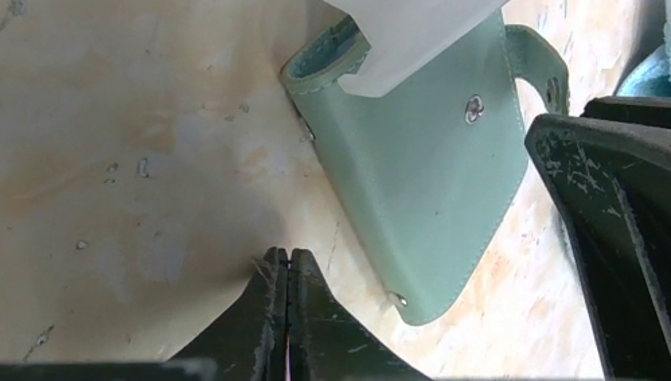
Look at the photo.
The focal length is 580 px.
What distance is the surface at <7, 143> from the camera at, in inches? Roughly 3.7 inches
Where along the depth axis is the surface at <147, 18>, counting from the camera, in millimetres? Roughly 108 millimetres
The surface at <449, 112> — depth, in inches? Roughly 6.7 inches
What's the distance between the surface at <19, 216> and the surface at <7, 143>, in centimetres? Roughly 1.3 centimetres
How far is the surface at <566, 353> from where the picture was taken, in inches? Roughly 15.4 inches
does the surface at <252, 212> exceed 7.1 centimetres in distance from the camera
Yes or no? Yes
